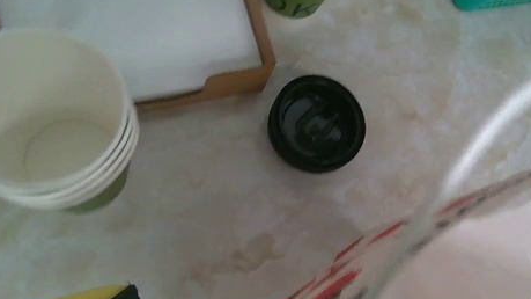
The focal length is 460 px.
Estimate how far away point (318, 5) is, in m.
0.451
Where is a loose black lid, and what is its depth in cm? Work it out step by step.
Pixel: (316, 123)
Edge pixels: (280, 90), (350, 160)
Size in the image = √((350 - 280)² + (160 - 90)²) = 99 px
Real size ≈ 8.9 cm
Depth = focal length × real size / size in the image = 460 × 8.9 / 99 = 41.4 cm
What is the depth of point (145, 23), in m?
0.391
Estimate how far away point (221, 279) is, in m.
0.380
